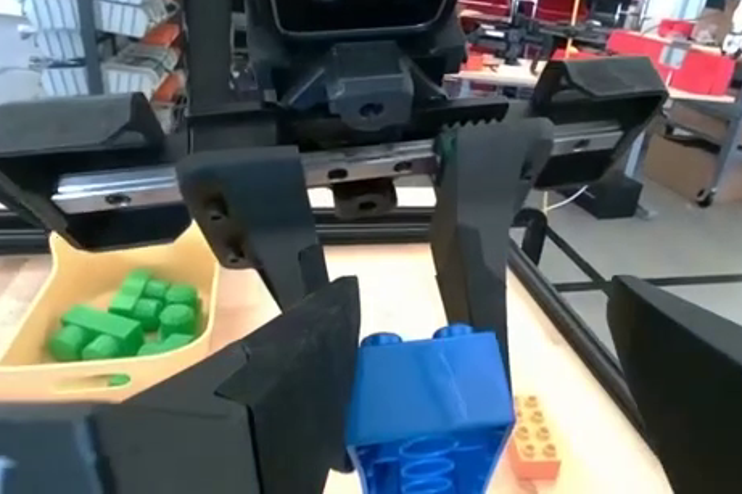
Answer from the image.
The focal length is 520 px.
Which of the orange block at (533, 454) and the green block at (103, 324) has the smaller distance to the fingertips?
the orange block
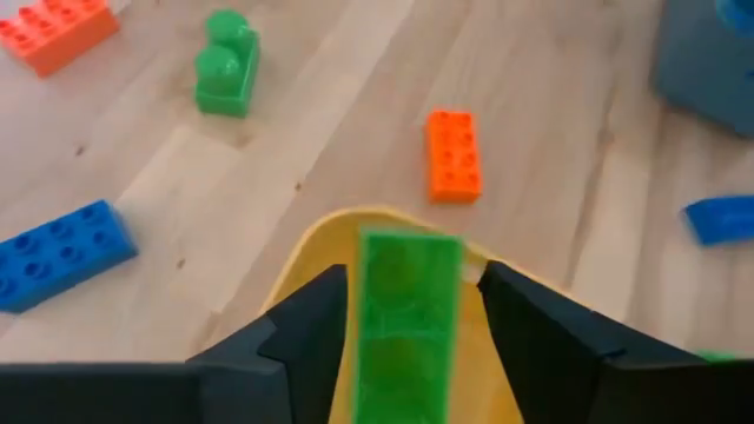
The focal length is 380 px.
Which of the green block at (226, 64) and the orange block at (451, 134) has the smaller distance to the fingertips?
the orange block
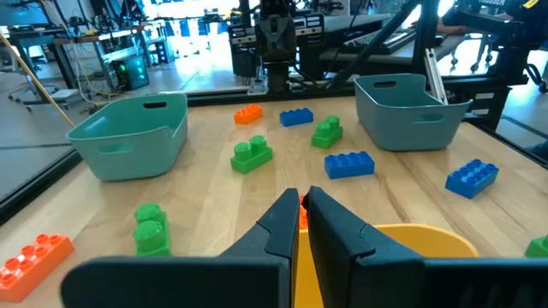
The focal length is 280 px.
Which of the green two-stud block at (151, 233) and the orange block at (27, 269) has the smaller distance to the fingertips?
the green two-stud block
